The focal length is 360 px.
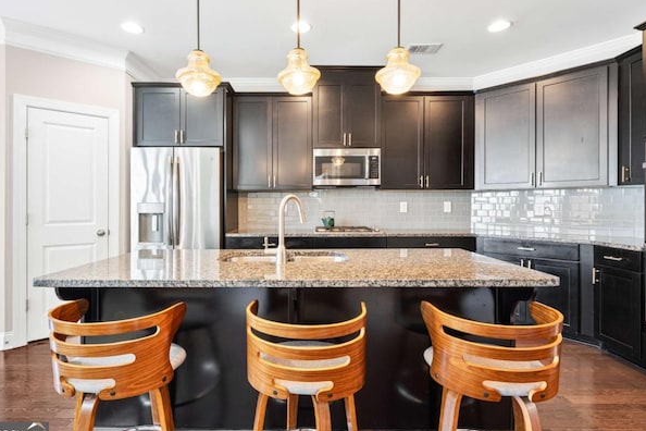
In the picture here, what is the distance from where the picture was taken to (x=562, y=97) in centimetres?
330

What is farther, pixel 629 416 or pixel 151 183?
pixel 151 183

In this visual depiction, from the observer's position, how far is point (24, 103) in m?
3.08

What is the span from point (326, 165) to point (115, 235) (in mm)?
2178

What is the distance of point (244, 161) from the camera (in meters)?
3.83

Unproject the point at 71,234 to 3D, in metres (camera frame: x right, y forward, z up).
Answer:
(-2.28, 3.31, -0.17)

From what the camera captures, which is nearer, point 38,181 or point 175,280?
point 175,280

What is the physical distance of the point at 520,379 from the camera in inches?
46.7

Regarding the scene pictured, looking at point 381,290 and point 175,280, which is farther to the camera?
point 381,290

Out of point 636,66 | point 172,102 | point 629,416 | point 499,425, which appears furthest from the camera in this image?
point 172,102

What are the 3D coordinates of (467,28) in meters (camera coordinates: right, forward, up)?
(1.20, 2.98, 1.55)

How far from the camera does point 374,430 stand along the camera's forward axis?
168 cm

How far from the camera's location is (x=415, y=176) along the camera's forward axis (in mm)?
3846

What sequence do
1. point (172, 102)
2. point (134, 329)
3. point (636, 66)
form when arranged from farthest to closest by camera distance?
point (172, 102) → point (636, 66) → point (134, 329)

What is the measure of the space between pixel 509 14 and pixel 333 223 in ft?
8.07

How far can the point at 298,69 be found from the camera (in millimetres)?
1759

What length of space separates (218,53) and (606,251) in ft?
12.4

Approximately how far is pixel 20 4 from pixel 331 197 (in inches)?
121

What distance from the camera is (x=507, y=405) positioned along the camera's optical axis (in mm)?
1669

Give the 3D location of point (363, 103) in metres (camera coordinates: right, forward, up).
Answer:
(0.43, 3.75, 1.16)

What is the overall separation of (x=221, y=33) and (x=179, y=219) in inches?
66.0

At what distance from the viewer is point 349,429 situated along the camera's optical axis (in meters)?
1.29

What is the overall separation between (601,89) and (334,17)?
239cm
